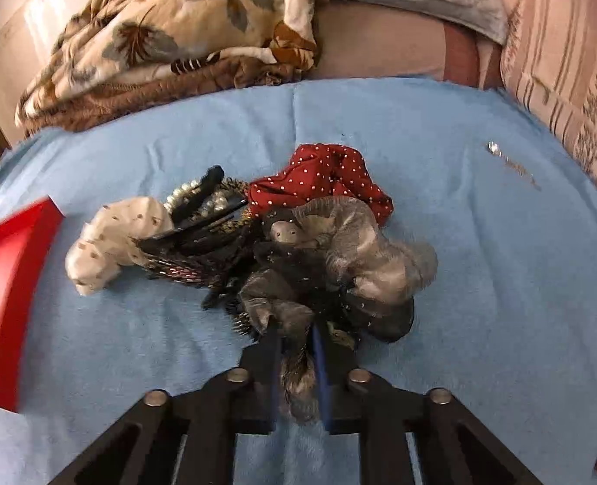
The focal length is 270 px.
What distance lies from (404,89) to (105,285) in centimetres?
47.0

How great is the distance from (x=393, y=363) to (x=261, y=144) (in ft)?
0.774

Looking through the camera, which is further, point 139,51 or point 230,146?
point 139,51

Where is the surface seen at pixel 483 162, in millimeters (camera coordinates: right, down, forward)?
(205, -91, 236)

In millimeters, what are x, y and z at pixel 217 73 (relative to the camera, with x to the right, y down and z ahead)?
(-135, -290, 375)

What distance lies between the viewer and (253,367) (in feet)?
0.270

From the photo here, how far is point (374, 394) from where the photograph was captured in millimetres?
67

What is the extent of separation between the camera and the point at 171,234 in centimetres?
15.2

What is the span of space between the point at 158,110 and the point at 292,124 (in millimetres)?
272

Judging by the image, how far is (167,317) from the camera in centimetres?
15.8

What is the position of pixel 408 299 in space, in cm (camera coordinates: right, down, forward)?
(5.1, 2.6, 11.3)

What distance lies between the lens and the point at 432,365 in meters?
0.127

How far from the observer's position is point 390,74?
408 millimetres

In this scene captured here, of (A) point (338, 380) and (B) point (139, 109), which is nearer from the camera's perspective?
(A) point (338, 380)

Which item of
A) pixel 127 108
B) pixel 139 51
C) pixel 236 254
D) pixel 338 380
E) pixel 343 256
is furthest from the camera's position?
pixel 127 108

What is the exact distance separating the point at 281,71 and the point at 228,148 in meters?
0.228

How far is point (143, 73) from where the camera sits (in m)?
0.342

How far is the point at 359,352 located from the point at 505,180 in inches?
9.58

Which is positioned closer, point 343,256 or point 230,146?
point 343,256

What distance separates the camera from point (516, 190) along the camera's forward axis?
0.209 metres

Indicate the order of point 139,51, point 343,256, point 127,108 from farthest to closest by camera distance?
1. point 127,108
2. point 139,51
3. point 343,256

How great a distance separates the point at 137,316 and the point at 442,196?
26.1cm

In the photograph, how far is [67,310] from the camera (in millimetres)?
159
